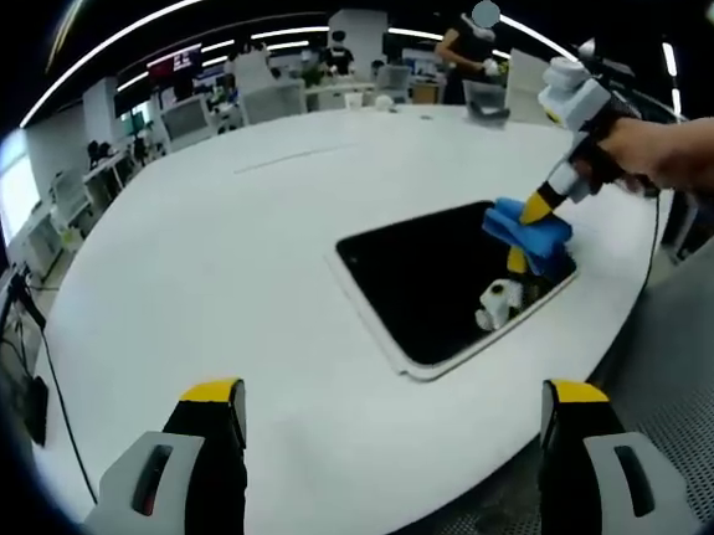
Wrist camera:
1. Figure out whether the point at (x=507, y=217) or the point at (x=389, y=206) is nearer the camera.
The point at (x=507, y=217)
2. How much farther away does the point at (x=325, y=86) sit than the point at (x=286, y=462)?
2735 millimetres
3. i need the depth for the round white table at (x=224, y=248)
293 millimetres
